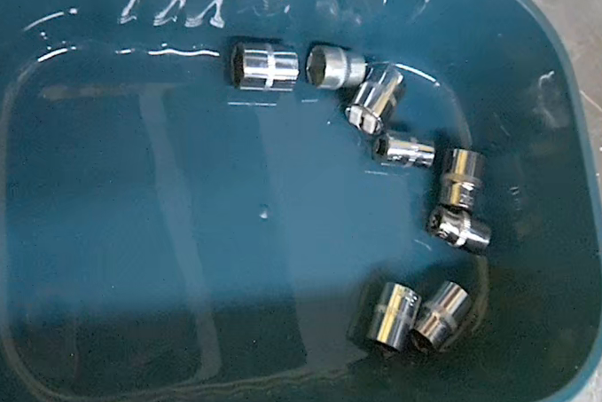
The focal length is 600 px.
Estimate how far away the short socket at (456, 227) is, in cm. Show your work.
True span ≈ 3.1 cm
Edge pixels: (430, 214), (489, 243)
Span in the image = √((489 − 430)² + (243 − 214)²) = 66 px
Depth = focal length × true span / span in the image = 600 × 3.1 / 66 = 28.2 cm
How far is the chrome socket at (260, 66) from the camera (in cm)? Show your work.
True span ≈ 3.0 cm
Edge pixels: (230, 66), (299, 66)
Span in the image = 299 − 230 = 69 px
Depth = focal length × true span / span in the image = 600 × 3.0 / 69 = 26.1 cm
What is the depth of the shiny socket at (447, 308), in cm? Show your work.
True span ≈ 3.1 cm
Edge pixels: (422, 347), (462, 287)
Span in the image = √((462 − 422)² + (347 − 287)²) = 72 px
Depth = focal length × true span / span in the image = 600 × 3.1 / 72 = 25.8 cm
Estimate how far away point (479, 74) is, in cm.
28.3
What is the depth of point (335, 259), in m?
0.263
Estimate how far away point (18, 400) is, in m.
0.206
